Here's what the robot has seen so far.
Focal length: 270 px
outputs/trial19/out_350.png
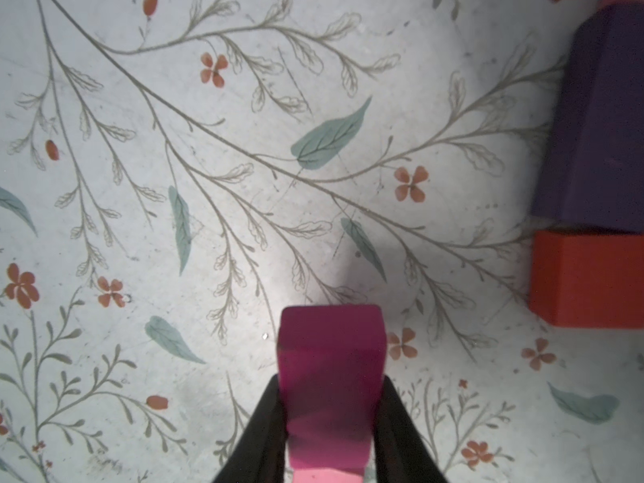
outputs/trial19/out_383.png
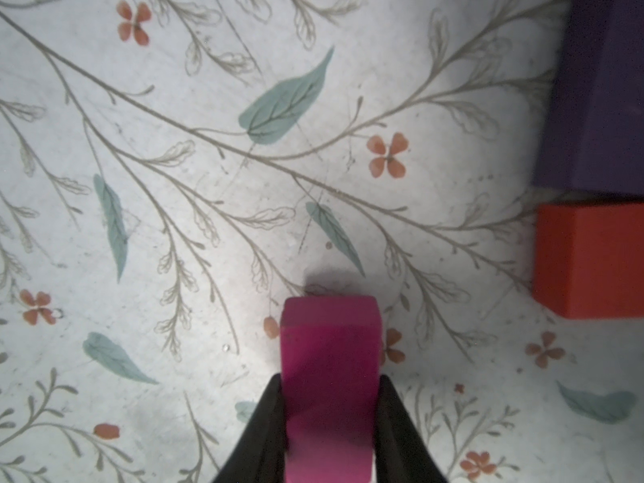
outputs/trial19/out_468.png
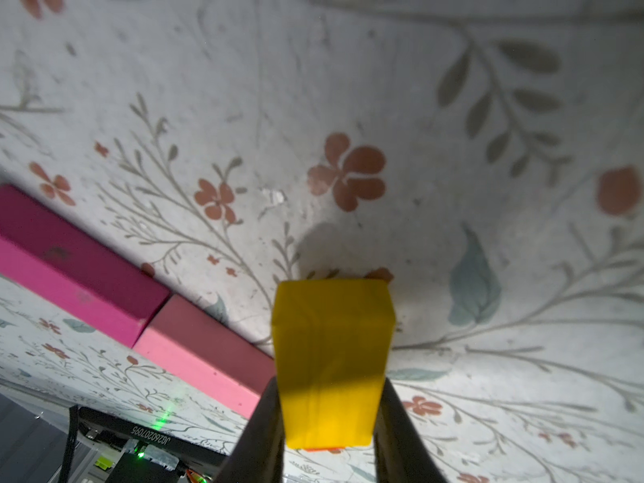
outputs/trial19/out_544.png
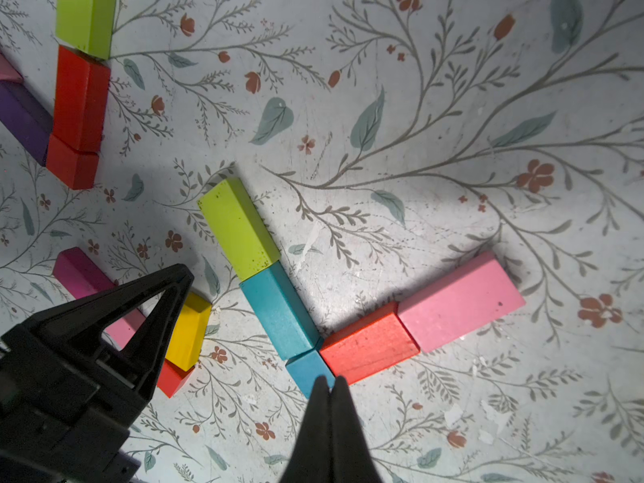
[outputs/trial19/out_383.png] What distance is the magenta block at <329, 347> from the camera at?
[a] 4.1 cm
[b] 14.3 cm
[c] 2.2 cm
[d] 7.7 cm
[d]
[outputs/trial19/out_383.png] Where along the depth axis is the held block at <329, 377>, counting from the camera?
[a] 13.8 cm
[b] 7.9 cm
[b]
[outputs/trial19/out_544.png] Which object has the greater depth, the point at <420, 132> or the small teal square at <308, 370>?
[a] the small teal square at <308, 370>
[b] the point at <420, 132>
[a]
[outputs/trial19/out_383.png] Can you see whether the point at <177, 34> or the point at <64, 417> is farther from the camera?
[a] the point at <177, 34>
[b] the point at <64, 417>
[b]
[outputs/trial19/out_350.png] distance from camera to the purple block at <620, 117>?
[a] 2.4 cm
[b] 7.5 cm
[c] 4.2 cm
[b]
